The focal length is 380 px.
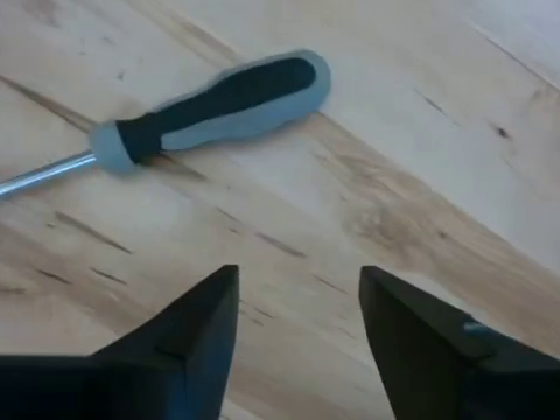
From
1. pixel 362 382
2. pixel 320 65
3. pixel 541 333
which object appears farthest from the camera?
pixel 541 333

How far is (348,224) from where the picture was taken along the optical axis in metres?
0.180

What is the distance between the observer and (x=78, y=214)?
157 millimetres

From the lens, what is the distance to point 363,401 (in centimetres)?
17.5

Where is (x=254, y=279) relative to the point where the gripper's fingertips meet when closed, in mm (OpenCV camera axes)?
(-18, 12, 60)

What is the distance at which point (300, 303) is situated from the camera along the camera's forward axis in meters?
0.173

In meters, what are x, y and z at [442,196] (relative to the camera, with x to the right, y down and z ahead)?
(0.081, -0.007, 0.191)

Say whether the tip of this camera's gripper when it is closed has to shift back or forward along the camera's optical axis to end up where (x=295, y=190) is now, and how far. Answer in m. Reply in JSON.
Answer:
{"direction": "forward", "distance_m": 0.067}

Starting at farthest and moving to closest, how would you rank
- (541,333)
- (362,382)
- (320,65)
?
(541,333)
(362,382)
(320,65)

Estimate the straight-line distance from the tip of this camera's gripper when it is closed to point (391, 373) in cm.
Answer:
3.5

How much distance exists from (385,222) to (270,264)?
0.060m

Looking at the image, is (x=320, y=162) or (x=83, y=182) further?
(x=320, y=162)

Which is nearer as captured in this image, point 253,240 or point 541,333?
point 253,240

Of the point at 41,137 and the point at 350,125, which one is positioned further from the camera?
the point at 350,125

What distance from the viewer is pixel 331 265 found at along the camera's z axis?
0.177 m

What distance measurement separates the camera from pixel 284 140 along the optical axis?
0.580 feet

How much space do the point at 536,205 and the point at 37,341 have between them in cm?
24.5

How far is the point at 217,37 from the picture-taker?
17.4 cm

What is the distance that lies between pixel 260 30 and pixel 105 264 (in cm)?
12.8

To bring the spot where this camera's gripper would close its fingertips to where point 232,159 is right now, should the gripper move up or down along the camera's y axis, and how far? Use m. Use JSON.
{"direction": "up", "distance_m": 0.042}

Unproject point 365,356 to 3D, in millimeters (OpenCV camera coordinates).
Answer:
(40, 68, 177)

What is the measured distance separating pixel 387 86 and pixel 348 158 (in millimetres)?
42

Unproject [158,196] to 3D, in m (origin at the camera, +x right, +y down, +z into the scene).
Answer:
(-0.054, -0.006, 0.164)

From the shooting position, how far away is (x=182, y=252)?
16.4cm

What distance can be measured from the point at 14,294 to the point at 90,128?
0.248 ft

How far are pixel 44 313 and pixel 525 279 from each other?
228 millimetres

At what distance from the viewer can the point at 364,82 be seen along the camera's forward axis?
18.7cm
